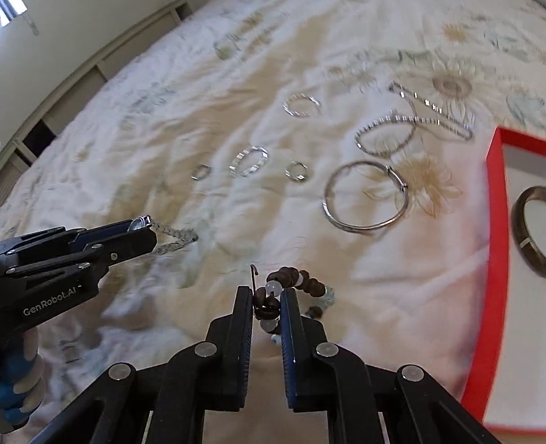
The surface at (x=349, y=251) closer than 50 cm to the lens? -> Yes
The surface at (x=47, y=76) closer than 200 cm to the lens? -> Yes
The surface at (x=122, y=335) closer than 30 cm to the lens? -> Yes
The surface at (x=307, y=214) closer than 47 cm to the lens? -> Yes
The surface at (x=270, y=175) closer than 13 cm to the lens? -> No
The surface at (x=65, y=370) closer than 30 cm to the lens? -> Yes
